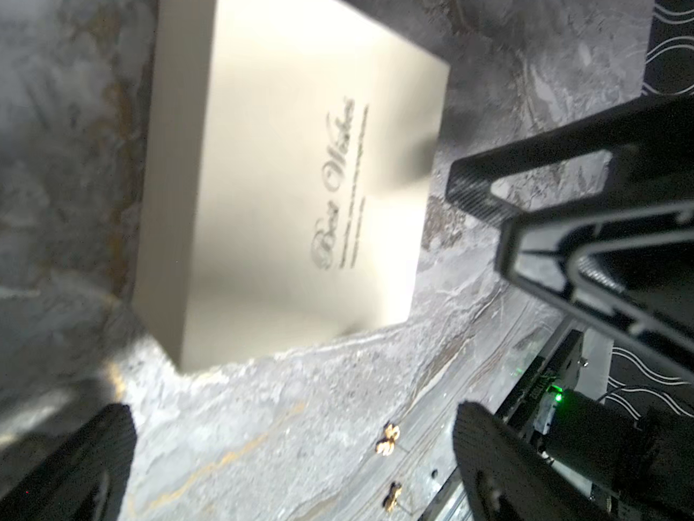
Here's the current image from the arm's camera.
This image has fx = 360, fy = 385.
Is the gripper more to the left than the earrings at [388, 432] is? yes
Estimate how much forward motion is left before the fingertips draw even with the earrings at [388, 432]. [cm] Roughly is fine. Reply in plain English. The gripper's remaining advance to be level with the earrings at [388, 432] is 6 cm.
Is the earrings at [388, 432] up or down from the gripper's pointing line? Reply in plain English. For pointing at the earrings at [388, 432], the required vertical shift in gripper coordinates is down.
